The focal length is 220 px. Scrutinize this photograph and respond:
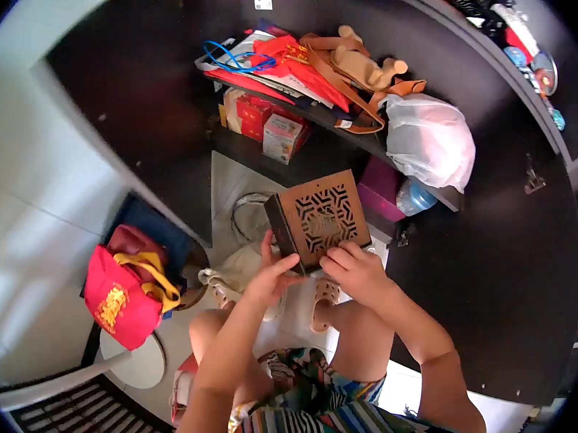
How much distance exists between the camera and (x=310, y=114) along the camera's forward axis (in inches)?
19.88

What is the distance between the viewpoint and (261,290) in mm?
326

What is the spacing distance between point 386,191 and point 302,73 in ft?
1.783

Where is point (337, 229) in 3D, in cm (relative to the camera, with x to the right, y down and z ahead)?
(7.8, 2.0, 35.6)

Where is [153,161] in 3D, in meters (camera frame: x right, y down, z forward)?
(-0.815, -0.331, 1.134)

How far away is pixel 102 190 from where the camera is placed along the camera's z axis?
0.508 m

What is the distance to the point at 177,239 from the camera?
0.521 meters

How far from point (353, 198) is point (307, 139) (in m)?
0.618

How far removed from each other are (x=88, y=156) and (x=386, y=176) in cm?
107.0

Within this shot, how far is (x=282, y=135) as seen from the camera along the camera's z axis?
73.4 cm

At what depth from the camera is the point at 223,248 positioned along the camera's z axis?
81.1cm

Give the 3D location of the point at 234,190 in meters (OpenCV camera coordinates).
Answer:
(-0.221, -0.104, 0.885)

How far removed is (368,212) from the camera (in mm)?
859

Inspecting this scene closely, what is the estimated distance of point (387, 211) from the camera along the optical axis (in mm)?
869

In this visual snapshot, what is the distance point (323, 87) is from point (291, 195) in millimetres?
316

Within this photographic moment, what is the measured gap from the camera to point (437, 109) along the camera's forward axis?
1.251 ft

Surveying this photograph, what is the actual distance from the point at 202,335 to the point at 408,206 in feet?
2.560
